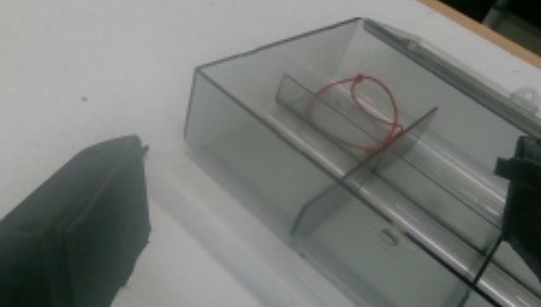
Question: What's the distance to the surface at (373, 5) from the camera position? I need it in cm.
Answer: 40.1 cm.

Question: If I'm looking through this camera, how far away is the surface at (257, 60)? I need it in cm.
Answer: 20.1 cm.

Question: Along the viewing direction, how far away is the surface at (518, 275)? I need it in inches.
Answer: 8.0 in.

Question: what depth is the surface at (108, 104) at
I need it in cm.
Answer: 21.6 cm.

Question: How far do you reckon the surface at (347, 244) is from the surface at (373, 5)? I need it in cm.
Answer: 29.4 cm.

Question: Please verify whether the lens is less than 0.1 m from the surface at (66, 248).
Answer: Yes.

